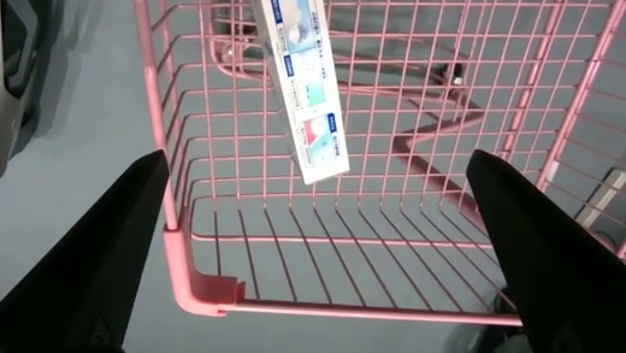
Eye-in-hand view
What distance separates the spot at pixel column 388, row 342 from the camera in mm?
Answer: 1395
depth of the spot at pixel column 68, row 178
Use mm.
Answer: 1025
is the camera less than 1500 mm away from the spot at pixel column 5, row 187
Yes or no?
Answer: yes
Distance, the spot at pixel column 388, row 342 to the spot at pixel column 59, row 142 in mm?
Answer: 1217
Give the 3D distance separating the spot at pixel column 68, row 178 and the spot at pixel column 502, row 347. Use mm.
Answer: 1418
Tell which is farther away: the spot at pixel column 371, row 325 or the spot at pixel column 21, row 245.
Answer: spot at pixel column 371, row 325
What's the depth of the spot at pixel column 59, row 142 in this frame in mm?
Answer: 976
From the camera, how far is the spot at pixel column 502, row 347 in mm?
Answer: 1305
